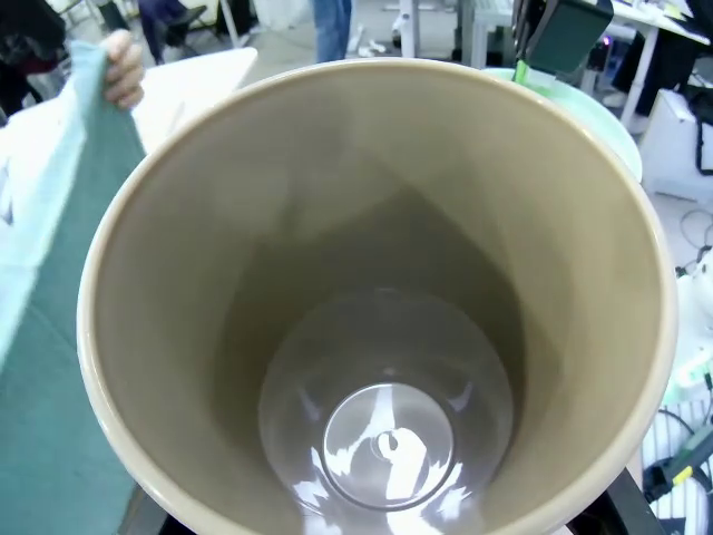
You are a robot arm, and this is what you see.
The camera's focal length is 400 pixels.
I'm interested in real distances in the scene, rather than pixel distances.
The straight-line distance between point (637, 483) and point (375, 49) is two hundred three centimetres.
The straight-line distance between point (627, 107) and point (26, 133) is two hundred sixty-six centimetres.
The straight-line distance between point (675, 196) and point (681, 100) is sixty-two centimetres.
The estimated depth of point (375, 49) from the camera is one hundred eighty-three centimetres.
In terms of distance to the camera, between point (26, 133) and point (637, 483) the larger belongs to point (26, 133).
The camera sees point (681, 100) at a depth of one hundred thirty-four centimetres.
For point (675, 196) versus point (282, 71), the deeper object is point (282, 71).
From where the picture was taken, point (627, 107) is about one hundred sixty-five centimetres away.
